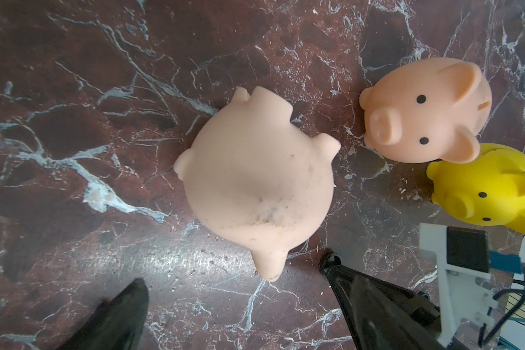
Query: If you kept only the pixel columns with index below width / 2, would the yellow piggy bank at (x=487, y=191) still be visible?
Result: no
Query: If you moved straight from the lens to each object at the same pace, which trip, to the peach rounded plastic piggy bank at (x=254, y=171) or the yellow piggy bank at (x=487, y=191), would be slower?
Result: the yellow piggy bank
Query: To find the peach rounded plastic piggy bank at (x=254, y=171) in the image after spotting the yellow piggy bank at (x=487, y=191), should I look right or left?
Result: left
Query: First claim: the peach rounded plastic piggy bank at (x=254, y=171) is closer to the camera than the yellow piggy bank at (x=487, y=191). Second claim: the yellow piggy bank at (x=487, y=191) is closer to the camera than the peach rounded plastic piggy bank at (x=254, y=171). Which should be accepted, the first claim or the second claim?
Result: the first claim
